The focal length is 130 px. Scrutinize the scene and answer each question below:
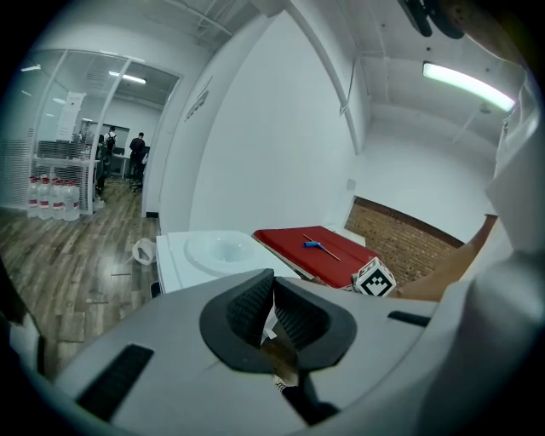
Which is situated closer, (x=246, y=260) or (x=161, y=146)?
(x=246, y=260)

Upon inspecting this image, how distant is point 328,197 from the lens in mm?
1534

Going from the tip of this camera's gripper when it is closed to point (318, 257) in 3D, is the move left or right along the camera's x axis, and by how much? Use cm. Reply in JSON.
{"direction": "right", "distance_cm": 24.5}

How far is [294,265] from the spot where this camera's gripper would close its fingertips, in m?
0.539

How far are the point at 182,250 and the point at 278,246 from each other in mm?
507

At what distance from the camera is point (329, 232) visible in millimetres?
1385

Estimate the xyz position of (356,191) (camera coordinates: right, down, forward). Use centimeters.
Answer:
(153.4, -44.7, 209.9)

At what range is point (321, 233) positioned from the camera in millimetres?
1204

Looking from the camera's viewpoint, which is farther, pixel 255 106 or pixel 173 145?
pixel 173 145

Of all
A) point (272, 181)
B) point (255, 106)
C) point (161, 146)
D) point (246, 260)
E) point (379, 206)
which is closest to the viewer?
point (246, 260)

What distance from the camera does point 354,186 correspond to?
206.9cm

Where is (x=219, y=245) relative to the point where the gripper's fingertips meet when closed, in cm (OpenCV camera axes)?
(-14.3, 2.3, 19.7)

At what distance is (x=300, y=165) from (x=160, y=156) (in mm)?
2029

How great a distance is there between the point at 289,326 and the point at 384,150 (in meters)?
2.917

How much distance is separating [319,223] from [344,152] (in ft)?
3.317

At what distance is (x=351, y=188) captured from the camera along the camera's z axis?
208.4 centimetres

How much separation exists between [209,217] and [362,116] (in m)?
2.434

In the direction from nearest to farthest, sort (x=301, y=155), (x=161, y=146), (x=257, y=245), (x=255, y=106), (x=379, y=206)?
(x=257, y=245) < (x=255, y=106) < (x=301, y=155) < (x=161, y=146) < (x=379, y=206)

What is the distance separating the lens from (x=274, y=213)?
2.802 ft

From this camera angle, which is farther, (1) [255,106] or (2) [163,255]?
(1) [255,106]

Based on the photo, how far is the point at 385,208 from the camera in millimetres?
1863

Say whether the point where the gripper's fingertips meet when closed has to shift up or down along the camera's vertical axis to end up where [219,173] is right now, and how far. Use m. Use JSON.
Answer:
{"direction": "up", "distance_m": 0.224}

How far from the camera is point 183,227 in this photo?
0.513 meters

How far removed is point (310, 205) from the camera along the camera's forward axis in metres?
1.221

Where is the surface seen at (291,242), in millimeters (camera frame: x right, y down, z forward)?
(116, 166, 776)

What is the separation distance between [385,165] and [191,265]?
2.820 m

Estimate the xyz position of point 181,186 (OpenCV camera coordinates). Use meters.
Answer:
(-0.474, -0.154, 0.581)
